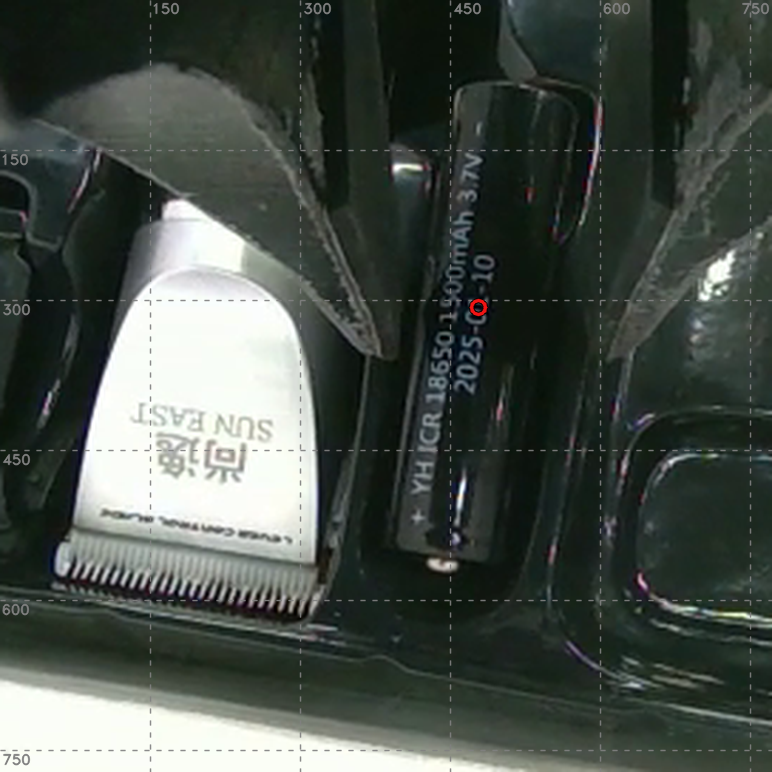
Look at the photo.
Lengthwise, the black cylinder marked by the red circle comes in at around 7 cm.
